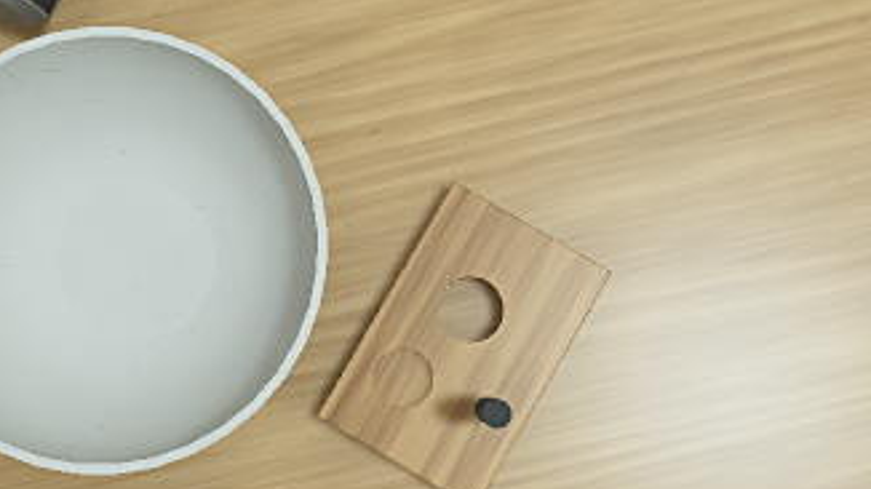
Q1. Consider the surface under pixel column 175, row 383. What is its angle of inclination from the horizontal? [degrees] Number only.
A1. 42

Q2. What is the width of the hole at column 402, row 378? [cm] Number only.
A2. 2.1

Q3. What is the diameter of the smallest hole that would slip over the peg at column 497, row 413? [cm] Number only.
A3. 0.9

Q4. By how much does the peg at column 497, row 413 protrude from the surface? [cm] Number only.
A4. 4.7

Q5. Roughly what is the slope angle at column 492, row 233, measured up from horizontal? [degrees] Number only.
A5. 0

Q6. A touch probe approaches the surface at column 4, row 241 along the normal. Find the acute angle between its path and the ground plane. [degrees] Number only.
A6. 49

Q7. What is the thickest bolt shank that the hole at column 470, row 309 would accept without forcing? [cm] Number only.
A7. 2.3

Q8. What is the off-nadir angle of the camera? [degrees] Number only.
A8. 6

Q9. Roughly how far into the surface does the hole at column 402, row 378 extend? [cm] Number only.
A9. 0.5

